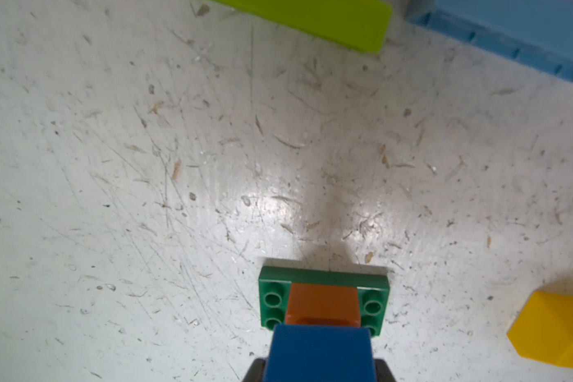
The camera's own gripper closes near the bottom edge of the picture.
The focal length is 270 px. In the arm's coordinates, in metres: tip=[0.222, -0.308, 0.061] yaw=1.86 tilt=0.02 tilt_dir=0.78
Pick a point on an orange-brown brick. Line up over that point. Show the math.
Orange-brown brick: at (323, 309)
Where the gripper would land: (319, 373)
Error right in the picture ~ 0.002 m
Error up in the picture ~ 0.003 m
Picture right, in the arm's axes = (cos(yaw), sin(yaw)) = (cos(1.86), sin(1.86)) = (-0.285, 0.958)
Picture up, in the arm's axes = (-sin(yaw), cos(yaw)) = (-0.958, -0.285)
Move = error right * picture right + error up * picture up = 0.002 * (-0.285, 0.958) + 0.003 * (-0.958, -0.285) = (-0.003, 0.001) m
New position = tip + move = (0.222, -0.308) + (-0.003, 0.001) = (0.219, -0.307) m
Distance to move = sqrt((-0.003)**2 + 0.001**2) = 0.003 m
Lined up before moving (within 0.02 m)? 0.003 < 0.02, so yes
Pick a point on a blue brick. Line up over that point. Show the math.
Blue brick: at (320, 355)
Where the gripper would land: (319, 373)
Error right in the picture ~ 0.001 m
Error up in the picture ~ 0.017 m
Picture right, in the arm's axes = (cos(yaw), sin(yaw)) = (cos(1.86), sin(1.86)) = (-0.285, 0.958)
Picture up, in the arm's axes = (-sin(yaw), cos(yaw)) = (-0.958, -0.285)
Move = error right * picture right + error up * picture up = 0.001 * (-0.285, 0.958) + 0.017 * (-0.958, -0.285) = (-0.017, -0.004) m
New position = tip + move = (0.222, -0.308) + (-0.017, -0.004) = (0.205, -0.312) m
Distance to move = sqrt((-0.017)**2 + (-0.004)**2) = 0.017 m
Lined up before moving (within 0.02 m)? 0.017 < 0.02, so yes
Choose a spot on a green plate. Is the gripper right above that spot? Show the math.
Green plate: at (271, 300)
Where the gripper would land: (319, 373)
Error right in the picture ~ -0.023 m
Error up in the picture ~ -0.008 m, after correcting for the viewing angle (in raw pixels, the point is above the landing spot)
Picture right, in the arm's axes = (cos(yaw), sin(yaw)) = (cos(1.86), sin(1.86)) = (-0.285, 0.958)
Picture up, in the arm's axes = (-sin(yaw), cos(yaw)) = (-0.958, -0.285)
Move = error right * picture right + error up * picture up = -0.023 * (-0.285, 0.958) + (-0.008) * (-0.958, -0.285) = (0.014, -0.020) m
New position = tip + move = (0.222, -0.308) + (0.014, -0.020) = (0.236, -0.328) m
Distance to move = sqrt(0.014**2 + (-0.020)**2) = 0.024 m
Lined up (within 0.02 m)? 0.024 >= 0.02, so no
